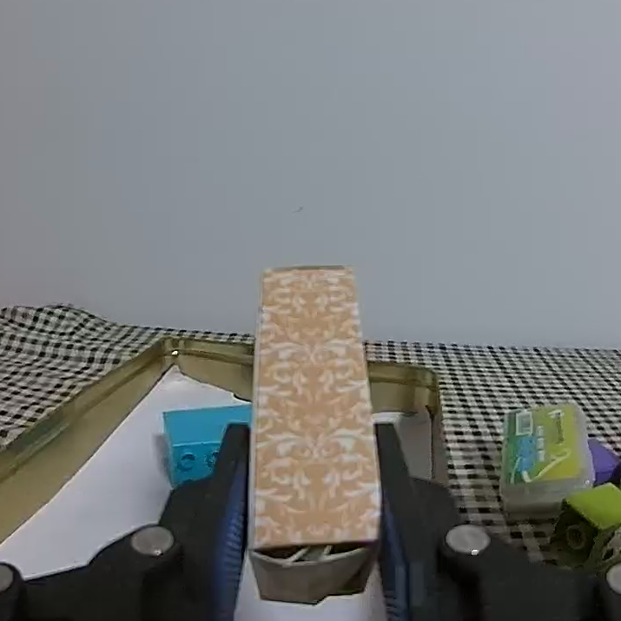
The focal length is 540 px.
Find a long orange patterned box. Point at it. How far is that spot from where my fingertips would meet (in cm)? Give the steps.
Where the fingertips would meet: pixel (312, 432), depth ≈ 13.1 cm
Long orange patterned box: pixel (315, 424), depth ≈ 10.5 cm
Forward = object depth - fingertip depth = 10.5 - 13.1 = -2.6 cm
Right of the fingertips ≈ 0.1 cm
Down from the fingertips ≈ -0.9 cm
Total distance = √(forward² + right² + down²) = √((-2.6)² + 0.1² + (-0.9)²) = 2.8 cm
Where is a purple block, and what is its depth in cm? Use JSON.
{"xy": [606, 463], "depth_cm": 25.8}
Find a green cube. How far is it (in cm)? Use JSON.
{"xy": [597, 528], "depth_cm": 18.9}
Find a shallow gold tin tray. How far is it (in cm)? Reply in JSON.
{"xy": [11, 476], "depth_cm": 22.2}
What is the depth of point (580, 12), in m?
0.448
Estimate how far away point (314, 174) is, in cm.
49.5
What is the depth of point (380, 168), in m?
0.496
